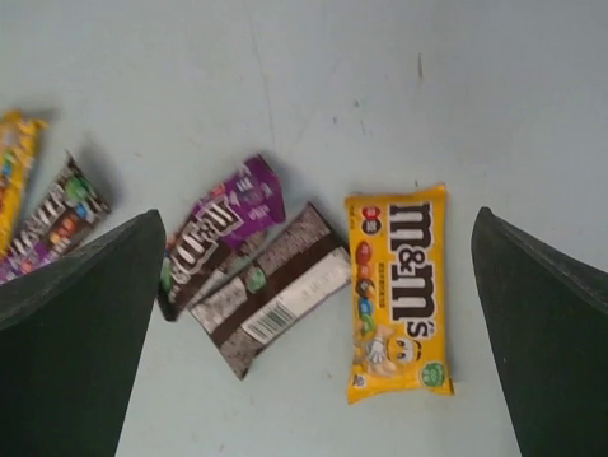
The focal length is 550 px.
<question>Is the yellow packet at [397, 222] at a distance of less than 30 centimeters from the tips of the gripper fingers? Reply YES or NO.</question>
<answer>YES</answer>
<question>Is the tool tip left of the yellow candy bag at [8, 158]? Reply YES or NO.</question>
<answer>NO</answer>
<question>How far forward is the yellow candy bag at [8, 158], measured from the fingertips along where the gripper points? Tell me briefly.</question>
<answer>20.8 centimeters along the approach axis.</answer>
